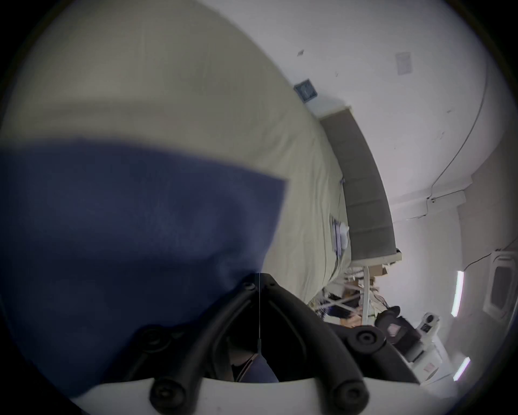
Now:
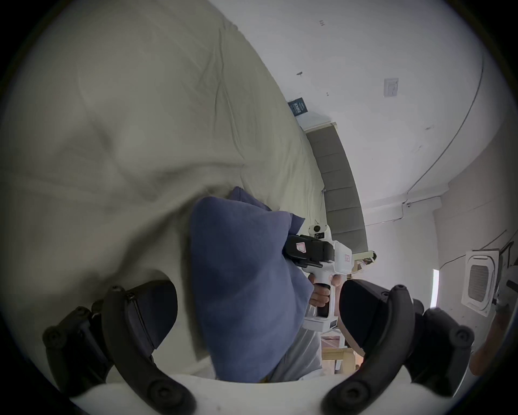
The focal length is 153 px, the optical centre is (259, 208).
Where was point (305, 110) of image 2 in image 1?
[315, 94]
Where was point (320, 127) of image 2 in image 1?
[334, 112]
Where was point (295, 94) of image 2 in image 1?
[300, 76]
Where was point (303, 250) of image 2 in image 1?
moved
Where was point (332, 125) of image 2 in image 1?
[347, 108]
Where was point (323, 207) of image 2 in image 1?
[343, 200]
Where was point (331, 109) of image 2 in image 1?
[344, 91]
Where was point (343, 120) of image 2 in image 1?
[358, 103]
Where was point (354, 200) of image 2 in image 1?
[379, 191]
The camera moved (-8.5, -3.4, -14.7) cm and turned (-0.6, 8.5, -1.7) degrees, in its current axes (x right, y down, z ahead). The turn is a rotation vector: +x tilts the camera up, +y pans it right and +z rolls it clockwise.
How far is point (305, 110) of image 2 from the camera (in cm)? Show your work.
Match in image 1: (315, 94)
Lens distortion: too large to triangulate
Estimated depth ≈ 112.5 cm
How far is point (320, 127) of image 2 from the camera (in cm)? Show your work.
Match in image 1: (334, 112)
Lens distortion: too large to triangulate
Estimated depth ≈ 124.7 cm
